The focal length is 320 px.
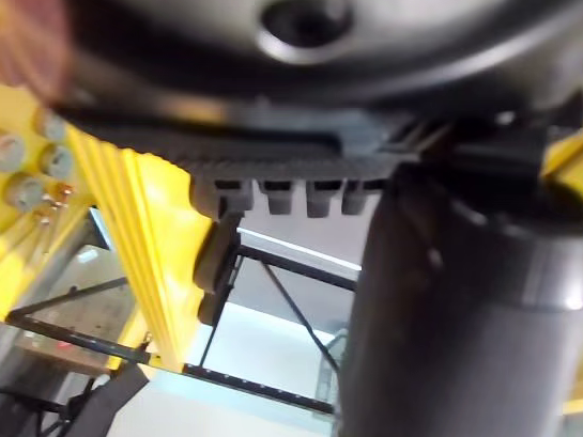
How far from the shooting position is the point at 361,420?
6.3 centimetres

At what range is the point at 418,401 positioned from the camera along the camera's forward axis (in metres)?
0.053

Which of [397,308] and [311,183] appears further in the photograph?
[311,183]

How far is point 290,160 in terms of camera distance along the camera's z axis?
6.4 centimetres

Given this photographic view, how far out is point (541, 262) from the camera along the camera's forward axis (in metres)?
0.044

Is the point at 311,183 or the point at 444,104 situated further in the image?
the point at 311,183

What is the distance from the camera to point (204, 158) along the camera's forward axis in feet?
0.205

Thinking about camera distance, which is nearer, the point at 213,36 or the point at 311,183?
the point at 213,36

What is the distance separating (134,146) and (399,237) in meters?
0.050

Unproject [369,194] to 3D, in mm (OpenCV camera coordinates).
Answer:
(24, -7, 97)

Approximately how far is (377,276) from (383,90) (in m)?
0.033

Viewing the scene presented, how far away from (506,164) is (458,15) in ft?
0.082

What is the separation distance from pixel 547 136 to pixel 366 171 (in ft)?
0.099

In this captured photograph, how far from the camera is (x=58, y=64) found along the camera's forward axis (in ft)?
0.151

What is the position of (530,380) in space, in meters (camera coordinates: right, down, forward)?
(0.037, 0.025, 0.047)

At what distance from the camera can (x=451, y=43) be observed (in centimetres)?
4.2

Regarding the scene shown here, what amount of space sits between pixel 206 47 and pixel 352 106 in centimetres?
2.1

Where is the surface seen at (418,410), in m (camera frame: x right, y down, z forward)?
(0.022, 0.034, 0.053)

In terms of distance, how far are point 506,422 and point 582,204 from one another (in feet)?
0.122

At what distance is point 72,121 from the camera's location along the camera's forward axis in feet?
0.176

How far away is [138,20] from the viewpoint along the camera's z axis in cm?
4.2
